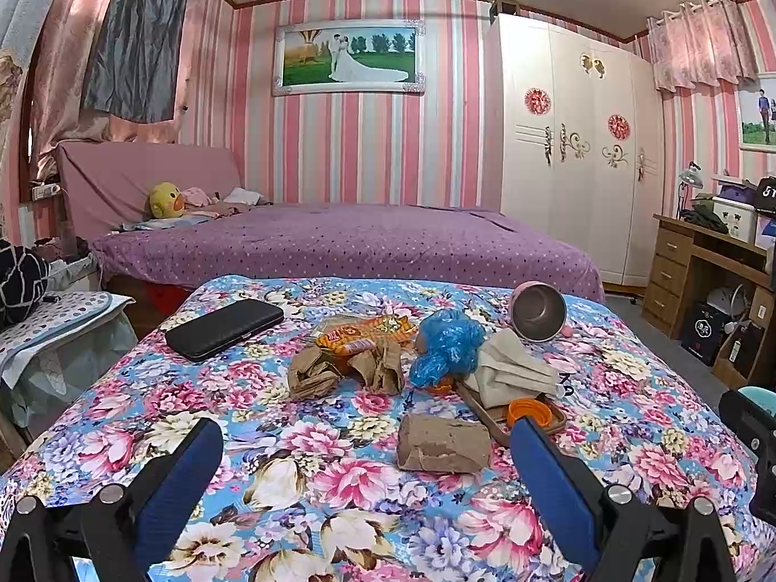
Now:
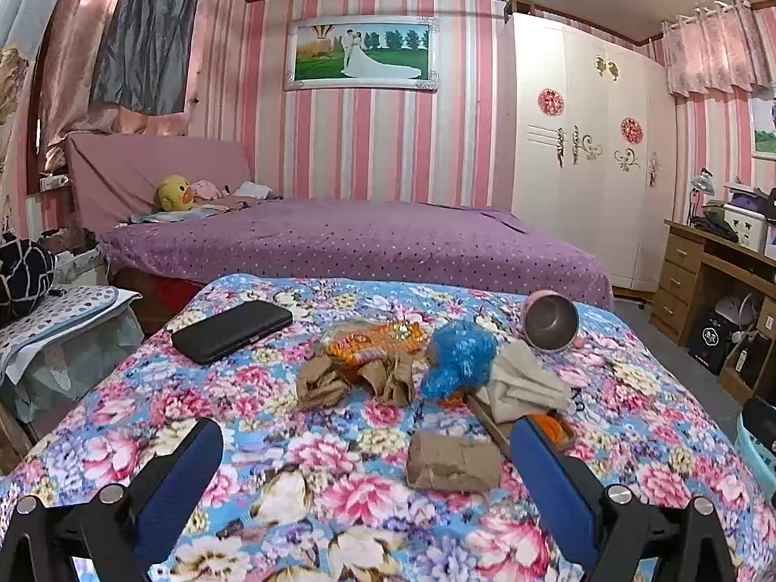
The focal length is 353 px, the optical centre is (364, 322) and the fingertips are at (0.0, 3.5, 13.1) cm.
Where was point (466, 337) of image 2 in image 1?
[453, 325]
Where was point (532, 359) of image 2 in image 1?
[520, 347]
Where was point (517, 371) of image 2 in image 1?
[505, 357]
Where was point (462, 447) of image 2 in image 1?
[450, 427]
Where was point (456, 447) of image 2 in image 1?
[444, 427]
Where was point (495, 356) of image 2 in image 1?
[482, 343]
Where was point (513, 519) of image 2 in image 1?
[505, 498]
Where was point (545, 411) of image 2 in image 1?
[534, 395]
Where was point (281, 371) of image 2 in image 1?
[273, 364]
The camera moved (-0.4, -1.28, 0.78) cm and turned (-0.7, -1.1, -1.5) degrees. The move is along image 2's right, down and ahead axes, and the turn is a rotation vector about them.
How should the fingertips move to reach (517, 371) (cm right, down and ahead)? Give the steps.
In image 1: (505, 357)
Lens distortion: too large to triangulate
Estimated depth ≈ 29.6 cm
Right of the camera ≈ 13.9 cm
Down from the camera ≈ 4.4 cm
From the fingertips = (right, down, depth) - fingertips = (13.9, 4.4, 29.6) - (0.0, 3.5, 13.1) = (13.9, 0.9, 16.5) cm
Would the fingertips close on that exact spot? no
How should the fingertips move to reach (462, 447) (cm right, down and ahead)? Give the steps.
In image 1: (450, 427)
Lens distortion: too large to triangulate
Estimated depth ≈ 20.6 cm
Right of the camera ≈ 6.2 cm
Down from the camera ≈ 7.8 cm
From the fingertips = (right, down, depth) - fingertips = (6.2, 7.8, 20.6) - (0.0, 3.5, 13.1) = (6.2, 4.3, 7.5) cm
Would the fingertips close on that exact spot? no
